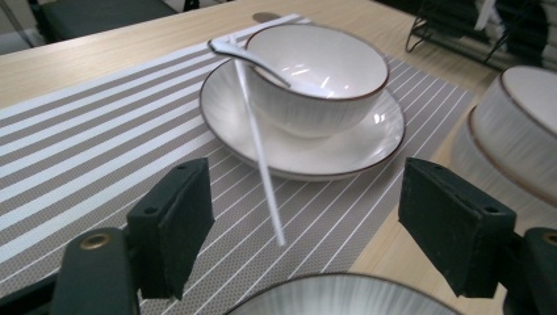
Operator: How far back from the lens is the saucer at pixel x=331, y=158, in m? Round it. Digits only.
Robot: 0.24
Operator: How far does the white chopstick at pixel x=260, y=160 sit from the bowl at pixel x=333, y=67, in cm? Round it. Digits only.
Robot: 13
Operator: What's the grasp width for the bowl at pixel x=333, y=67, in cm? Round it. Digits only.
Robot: 10
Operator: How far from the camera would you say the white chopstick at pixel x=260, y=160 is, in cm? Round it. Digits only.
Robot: 19
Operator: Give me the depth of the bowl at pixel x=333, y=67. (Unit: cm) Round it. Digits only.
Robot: 26
